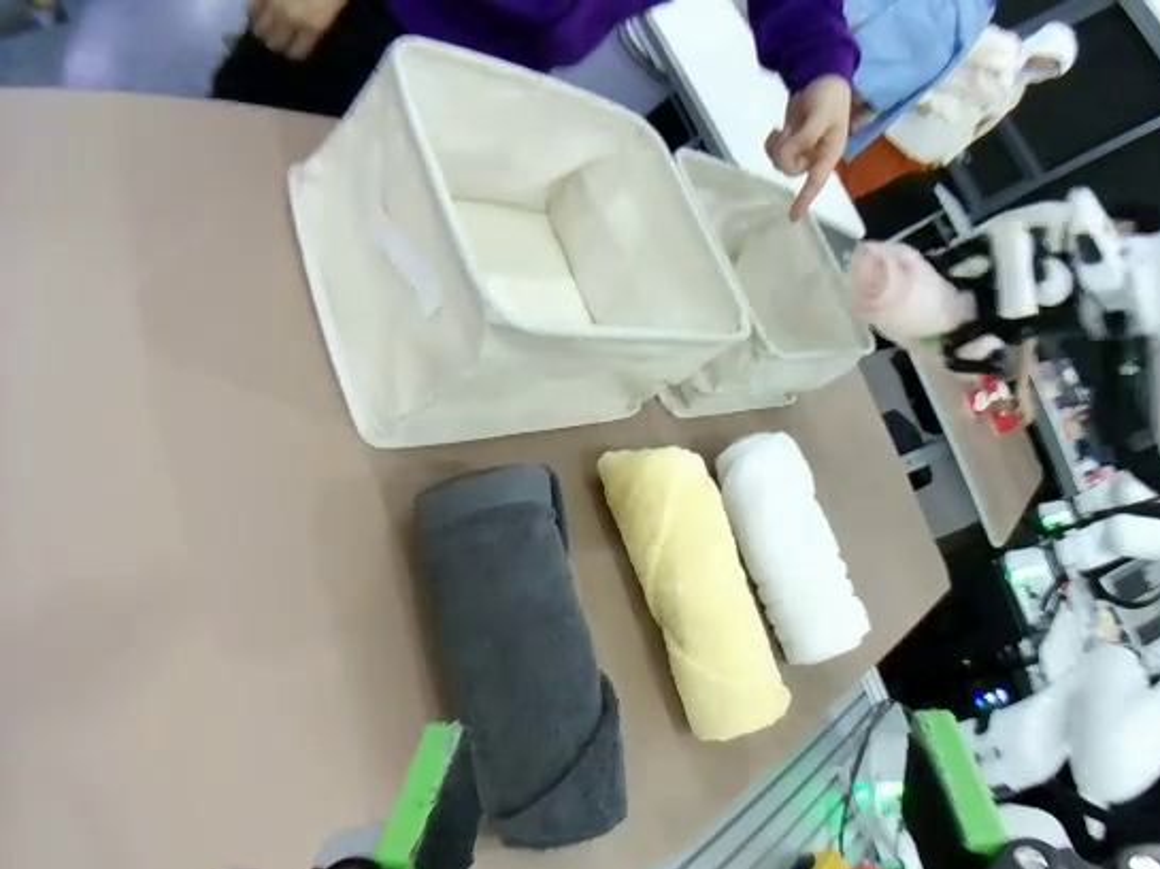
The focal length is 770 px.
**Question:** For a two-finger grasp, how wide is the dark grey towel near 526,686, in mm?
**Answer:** Looks like 84 mm.

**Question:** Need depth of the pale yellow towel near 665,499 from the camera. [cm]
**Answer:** 54.5 cm or so.

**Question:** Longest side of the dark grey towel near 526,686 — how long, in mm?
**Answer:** Looks like 200 mm.

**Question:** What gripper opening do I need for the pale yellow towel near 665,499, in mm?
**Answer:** Around 72 mm across.

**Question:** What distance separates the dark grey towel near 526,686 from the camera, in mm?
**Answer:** Its depth is about 382 mm.

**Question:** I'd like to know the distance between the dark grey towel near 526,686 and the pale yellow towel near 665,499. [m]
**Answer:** The distance is about 0.203 m.

